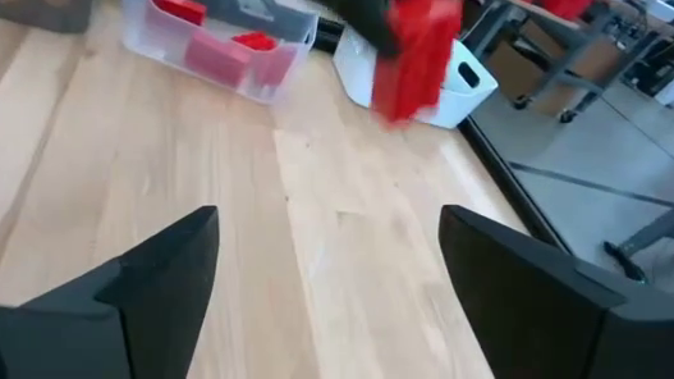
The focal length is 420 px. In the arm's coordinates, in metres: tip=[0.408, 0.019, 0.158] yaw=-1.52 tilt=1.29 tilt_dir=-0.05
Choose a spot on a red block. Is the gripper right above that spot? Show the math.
Red block: pixel (216, 58)
Spot straight below the gripper: below the image
Gap right in the image ≈ -0.044 m
Gap up in the image ≈ 0.292 m
Image right, in the arm's axes = (cos(yaw), sin(yaw)) = (cos(-1.52), sin(-1.52)) = (0.051, -0.999)
Image up, in the arm's axes = (-sin(yaw), cos(yaw)) = (0.999, 0.051)
Move = gap right · image right + gap up · image up = -0.044 · (0.051, -0.999) + 0.292 · (0.999, 0.051) = (0.289, 0.059) m
New position = tip + move = (0.408, 0.019) + (0.289, 0.059) = (0.697, 0.078) m
Length of the move = √(0.289² + 0.059²) = 0.295 m
Lined up (within 0.02 m)? 0.295 ≥ 0.02, so no
